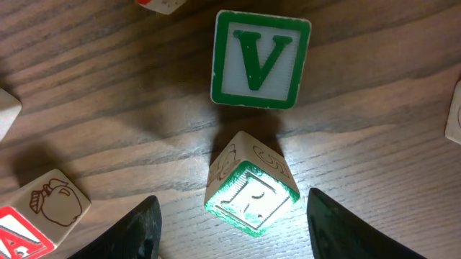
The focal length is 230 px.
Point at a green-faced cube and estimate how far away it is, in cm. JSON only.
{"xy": [252, 189], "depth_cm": 9.3}
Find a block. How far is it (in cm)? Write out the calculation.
Position in the image: (261, 40)
Endpoints: (255, 106), (264, 15)
Size in the image = sqrt((264 - 255)**2 + (106 - 15)**2) = 91 px
Actual size ~ 2.9 cm
Distance = focal length * actual size / size in the image = 230 * 2.9 / 91 = 7.3 cm
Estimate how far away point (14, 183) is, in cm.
13.0
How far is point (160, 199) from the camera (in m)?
0.133
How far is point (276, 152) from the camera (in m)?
0.120
